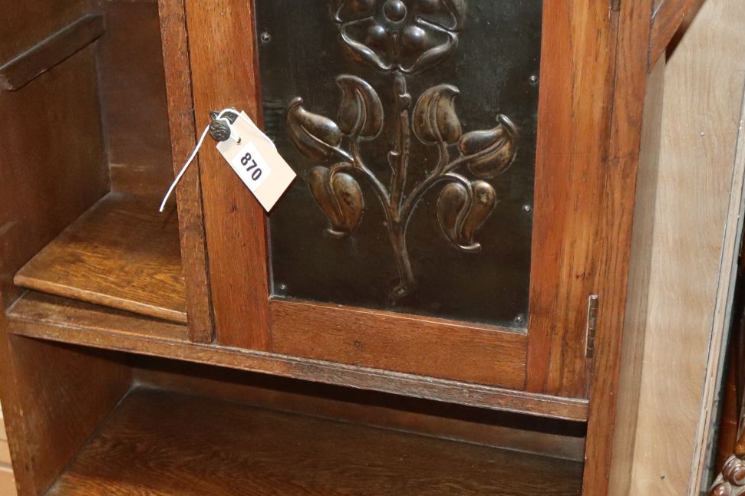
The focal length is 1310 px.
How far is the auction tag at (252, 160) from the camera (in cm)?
120.8
